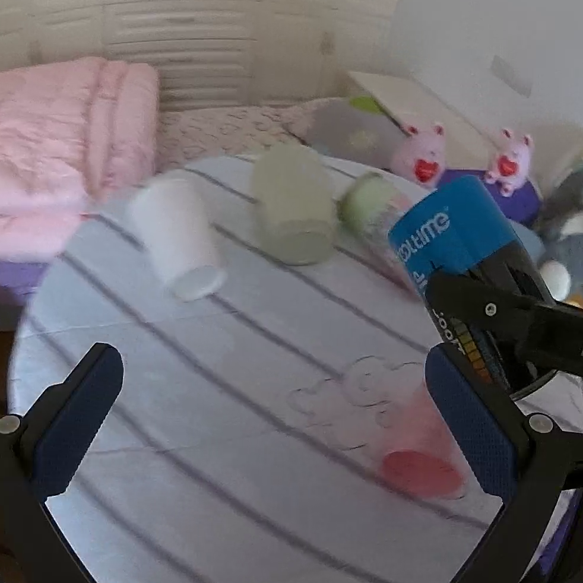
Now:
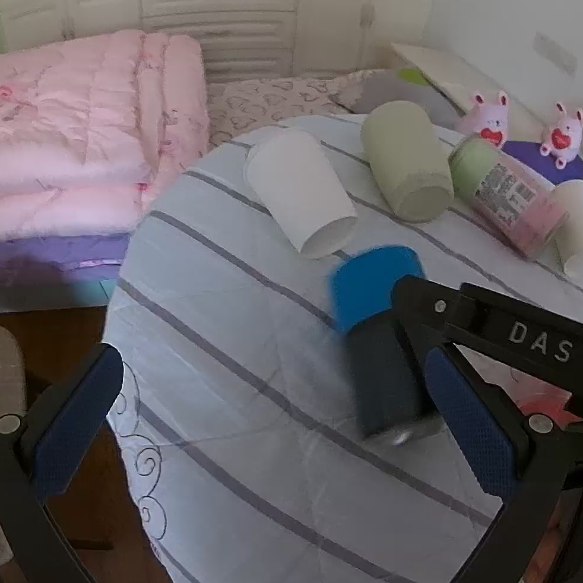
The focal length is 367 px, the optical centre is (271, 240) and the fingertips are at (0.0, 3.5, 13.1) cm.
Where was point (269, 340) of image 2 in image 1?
[134, 373]
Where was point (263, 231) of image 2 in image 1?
[146, 272]
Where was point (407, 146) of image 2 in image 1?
[287, 191]
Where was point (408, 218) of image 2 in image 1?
[289, 261]
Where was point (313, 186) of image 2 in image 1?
[184, 234]
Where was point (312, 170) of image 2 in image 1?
[185, 218]
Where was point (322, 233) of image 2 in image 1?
[185, 279]
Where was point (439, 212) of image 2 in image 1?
[328, 255]
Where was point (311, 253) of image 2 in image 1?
[182, 296]
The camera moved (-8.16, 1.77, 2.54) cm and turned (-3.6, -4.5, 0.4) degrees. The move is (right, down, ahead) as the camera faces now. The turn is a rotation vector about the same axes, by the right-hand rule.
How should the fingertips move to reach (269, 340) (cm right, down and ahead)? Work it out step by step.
Same point in image 1: (134, 373)
Lens distortion: too large to triangulate
Estimated depth ≈ 23.7 cm
Right of the camera ≈ -0.1 cm
Down from the camera ≈ 6.7 cm
Offset = (right, down, depth) − fingertips = (-0.1, 6.7, 23.7) − (0.0, 3.5, 13.1) = (-0.1, 3.2, 10.6) cm
Would the fingertips close on that exact spot? no
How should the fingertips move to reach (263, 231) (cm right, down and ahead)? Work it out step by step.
Same point in image 1: (146, 272)
Lens distortion: too large to triangulate
Estimated depth ≈ 30.4 cm
Right of the camera = (x − centre x) × depth / focal length = (263 − 271) × 30.4 / 367 = -0.7 cm
Down from the camera = (y − centre y) × depth / focal length = (231 − 240) × 30.4 / 367 = -0.7 cm
Offset = (right, down, depth) − fingertips = (-0.7, -0.7, 30.4) − (0.0, 3.5, 13.1) = (-0.7, -4.2, 17.3) cm
Would the fingertips close on that exact spot? no
